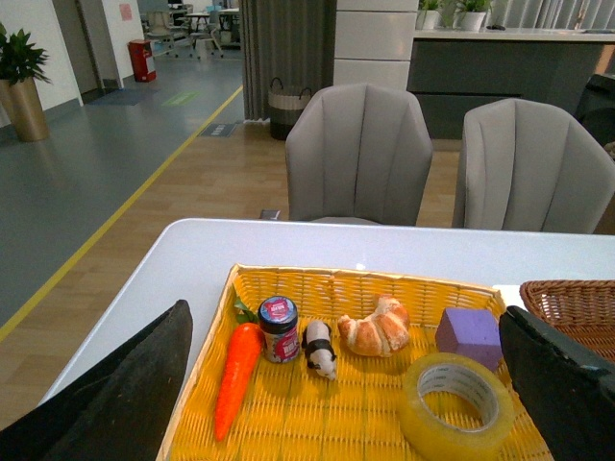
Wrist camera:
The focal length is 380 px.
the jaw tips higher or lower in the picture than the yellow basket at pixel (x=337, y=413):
higher
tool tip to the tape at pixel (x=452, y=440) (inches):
13.4
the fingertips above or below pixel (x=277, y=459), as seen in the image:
above
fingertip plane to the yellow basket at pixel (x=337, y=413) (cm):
19.9
